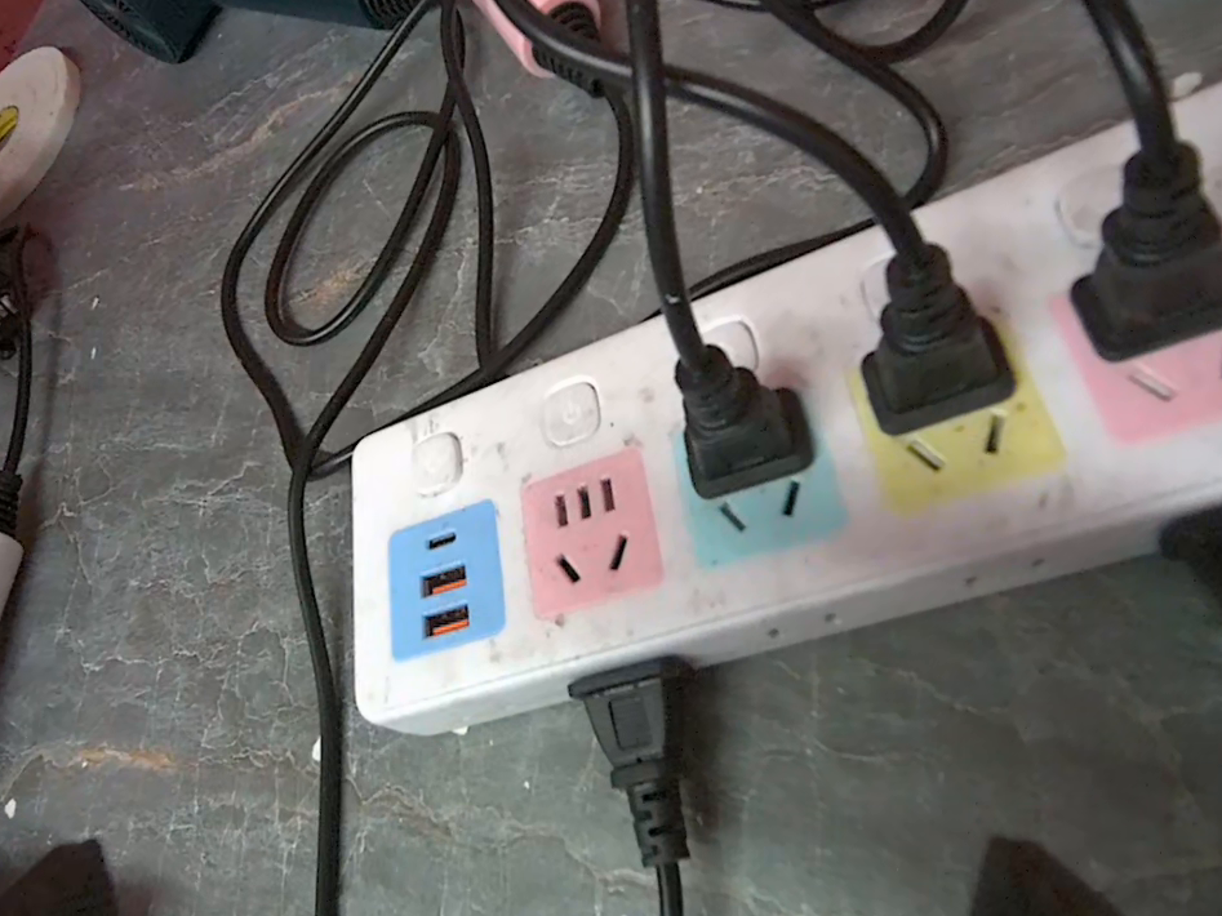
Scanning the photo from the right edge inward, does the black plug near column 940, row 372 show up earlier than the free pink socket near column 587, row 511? yes
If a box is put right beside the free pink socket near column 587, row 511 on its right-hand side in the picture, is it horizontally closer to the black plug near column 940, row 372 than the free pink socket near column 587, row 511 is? yes
